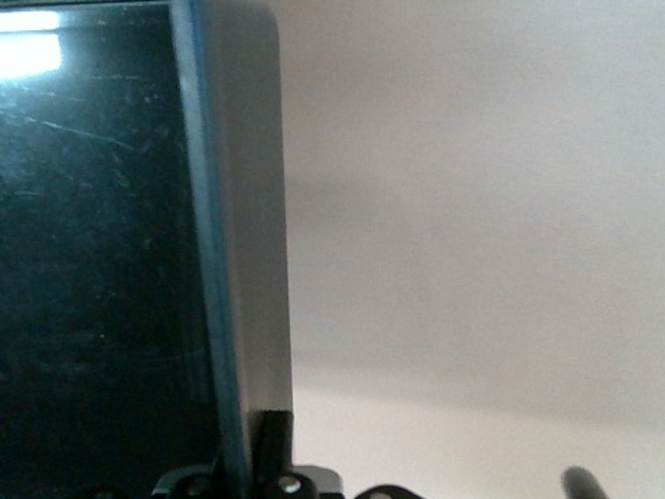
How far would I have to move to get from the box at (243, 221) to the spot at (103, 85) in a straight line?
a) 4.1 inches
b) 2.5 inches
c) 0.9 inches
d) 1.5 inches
a)
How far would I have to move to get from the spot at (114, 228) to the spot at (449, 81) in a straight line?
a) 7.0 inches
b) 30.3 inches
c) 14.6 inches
a)
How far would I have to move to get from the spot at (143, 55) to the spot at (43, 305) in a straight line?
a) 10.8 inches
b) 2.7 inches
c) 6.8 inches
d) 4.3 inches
d)
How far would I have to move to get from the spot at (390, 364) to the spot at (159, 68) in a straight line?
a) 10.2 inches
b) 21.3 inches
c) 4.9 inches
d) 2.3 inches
a)
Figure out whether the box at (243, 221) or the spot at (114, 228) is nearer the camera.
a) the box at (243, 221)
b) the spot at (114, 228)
a)
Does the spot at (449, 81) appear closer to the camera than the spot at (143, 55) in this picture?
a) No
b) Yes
a)
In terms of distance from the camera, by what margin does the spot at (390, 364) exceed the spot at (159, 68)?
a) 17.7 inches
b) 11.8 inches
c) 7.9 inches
c)
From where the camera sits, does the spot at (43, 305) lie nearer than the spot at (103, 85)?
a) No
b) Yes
a)
